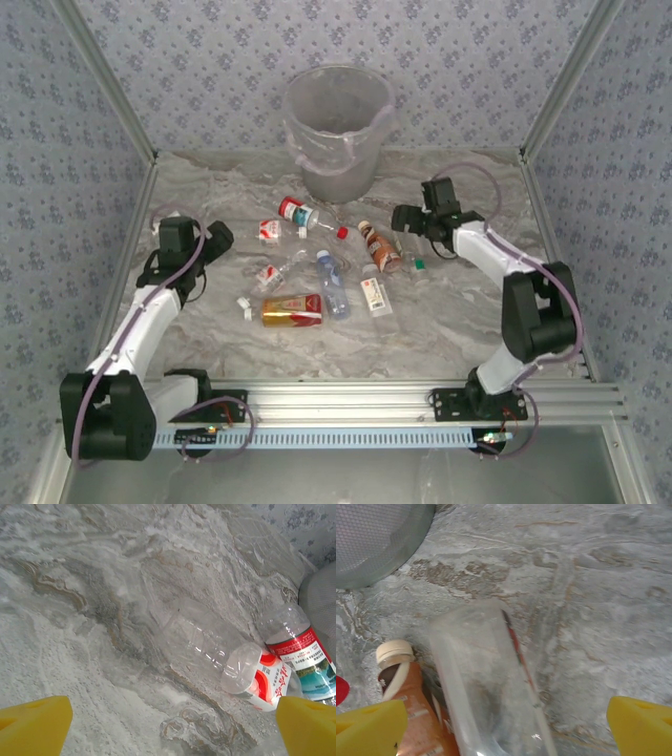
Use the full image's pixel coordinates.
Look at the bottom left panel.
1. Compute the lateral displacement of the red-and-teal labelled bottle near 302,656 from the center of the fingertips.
16.7 centimetres to the right
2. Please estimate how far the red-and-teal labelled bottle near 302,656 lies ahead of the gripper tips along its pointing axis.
Around 15.7 centimetres
